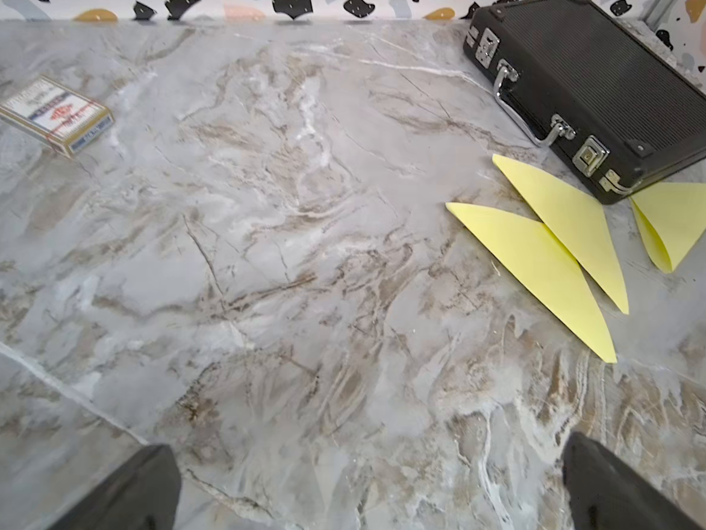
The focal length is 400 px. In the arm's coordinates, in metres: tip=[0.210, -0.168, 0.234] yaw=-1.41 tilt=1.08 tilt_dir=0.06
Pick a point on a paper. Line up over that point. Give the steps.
Paper: pixel (532, 265)
Where the gripper would land: (312, 501)
Gap right in the picture ≈ 0.205 m
Gap up in the picture ≈ 0.189 m
Picture right, in the arm's axes = (cos(yaw), sin(yaw)) = (cos(-1.41), sin(-1.41)) = (0.160, -0.987)
Picture up, in the arm's axes = (-sin(yaw), cos(yaw)) = (0.987, 0.160)
Move = gap right · picture right + gap up · picture up = 0.205 · (0.160, -0.987) + 0.189 · (0.987, 0.160) = (0.219, -0.172) m
New position = tip + move = (0.210, -0.168) + (0.219, -0.172) = (0.429, -0.340) m
Length of the move = √(0.219² + (-0.172)²) = 0.278 m
Already lined up (within 0.02 m)? 0.278 ≥ 0.02, so no
